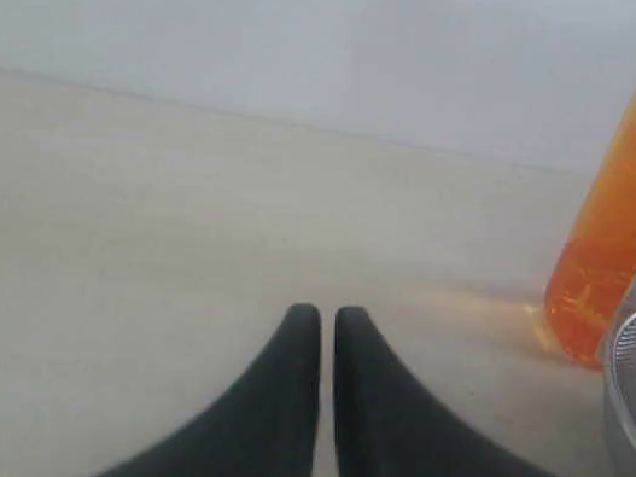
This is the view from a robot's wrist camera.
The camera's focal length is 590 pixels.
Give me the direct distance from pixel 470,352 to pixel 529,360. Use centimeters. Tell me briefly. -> About 4.0 cm apart.
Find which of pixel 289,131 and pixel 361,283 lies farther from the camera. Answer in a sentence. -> Pixel 289,131 is farther.
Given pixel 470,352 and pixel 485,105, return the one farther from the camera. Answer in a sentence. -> It would be pixel 485,105.
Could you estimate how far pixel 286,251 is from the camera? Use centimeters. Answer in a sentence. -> I'd say 46.0 cm.
